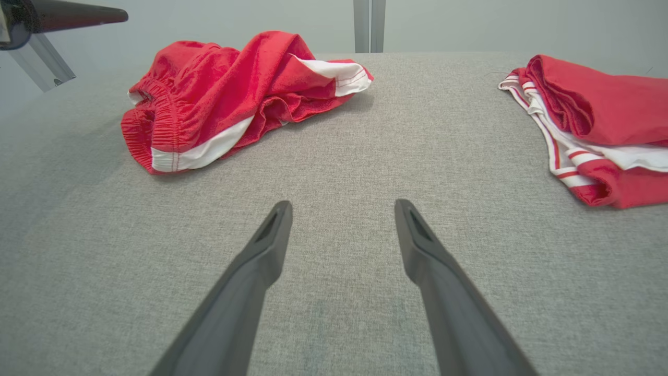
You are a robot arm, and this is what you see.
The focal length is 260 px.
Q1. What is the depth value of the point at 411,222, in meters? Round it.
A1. 0.09 m

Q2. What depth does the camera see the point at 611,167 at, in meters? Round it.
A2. 0.17 m

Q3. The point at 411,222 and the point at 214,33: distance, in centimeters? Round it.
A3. 83 cm

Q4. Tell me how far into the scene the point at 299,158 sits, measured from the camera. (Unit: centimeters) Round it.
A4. 23 cm

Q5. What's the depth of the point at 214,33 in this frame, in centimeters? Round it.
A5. 70 cm

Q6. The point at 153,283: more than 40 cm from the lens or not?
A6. no

